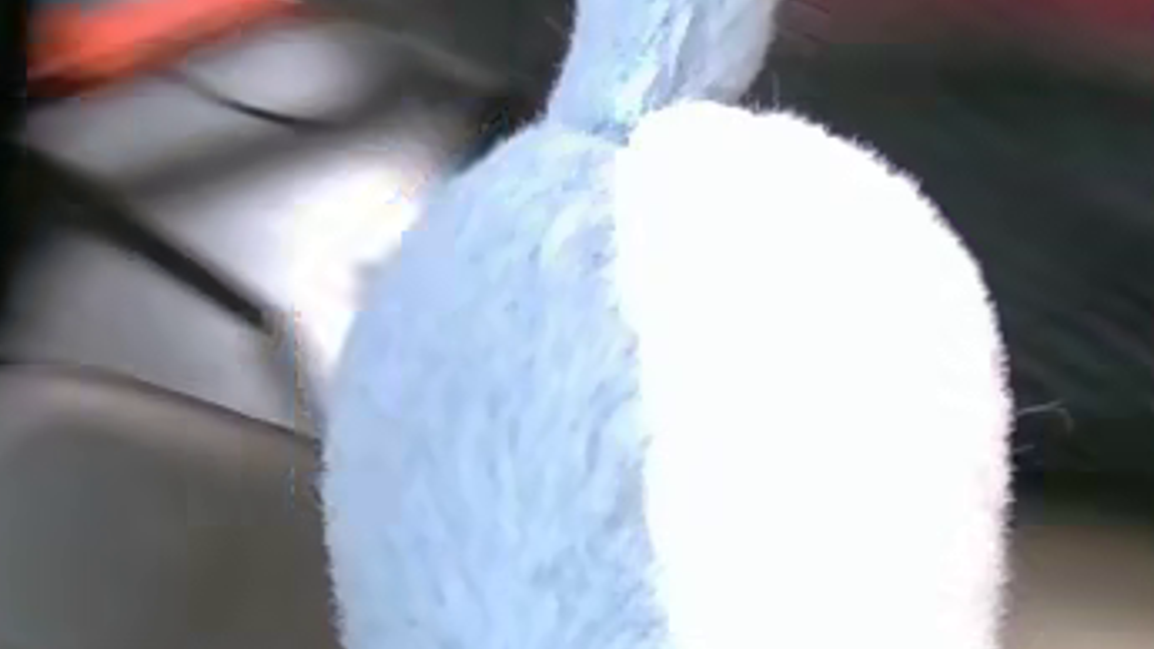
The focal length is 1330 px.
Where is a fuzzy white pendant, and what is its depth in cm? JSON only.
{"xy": [694, 643], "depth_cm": 6.0}
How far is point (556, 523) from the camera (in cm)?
6.2
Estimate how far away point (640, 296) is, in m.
0.062
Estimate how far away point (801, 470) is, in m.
0.062
